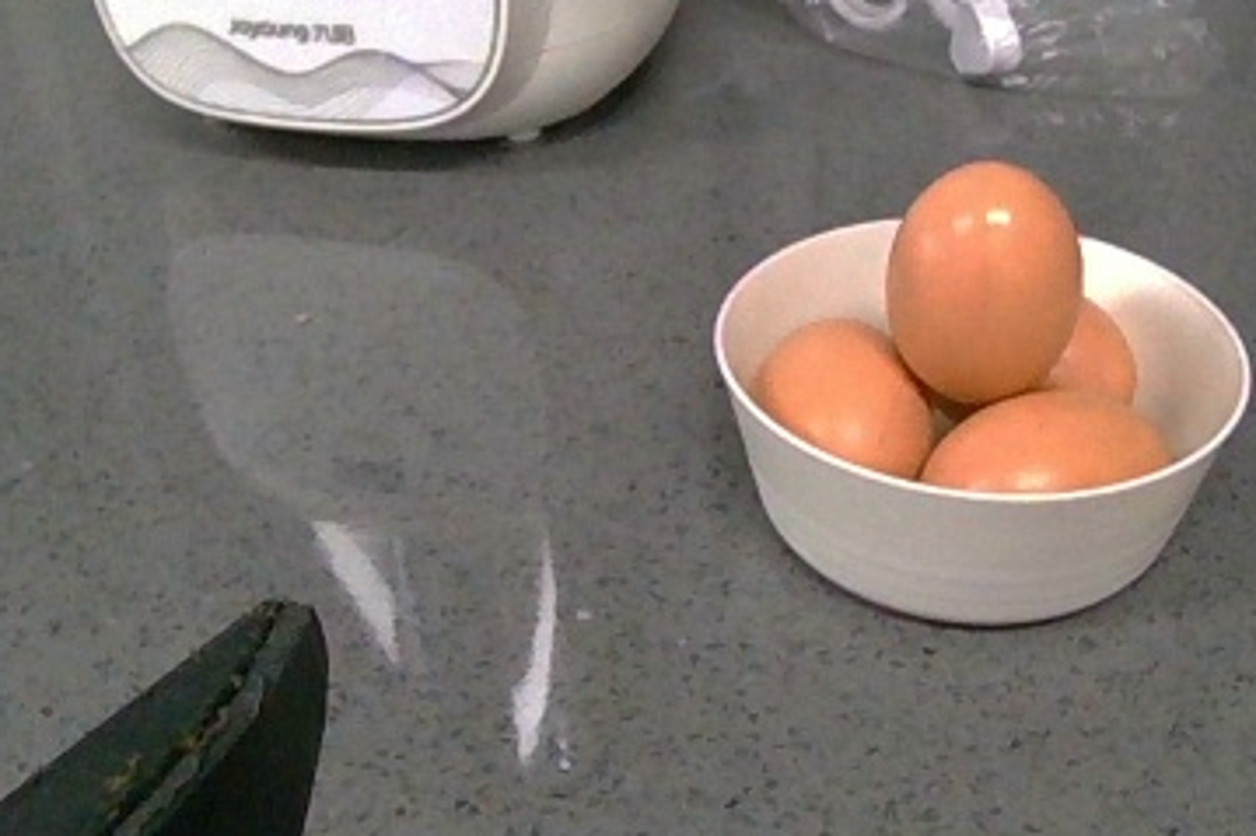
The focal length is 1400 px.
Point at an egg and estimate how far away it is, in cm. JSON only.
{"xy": [984, 257], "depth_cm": 29.2}
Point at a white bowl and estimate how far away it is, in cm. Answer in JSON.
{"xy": [977, 557], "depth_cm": 28.1}
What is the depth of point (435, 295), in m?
0.424
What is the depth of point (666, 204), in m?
0.479
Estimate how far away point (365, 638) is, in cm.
29.7
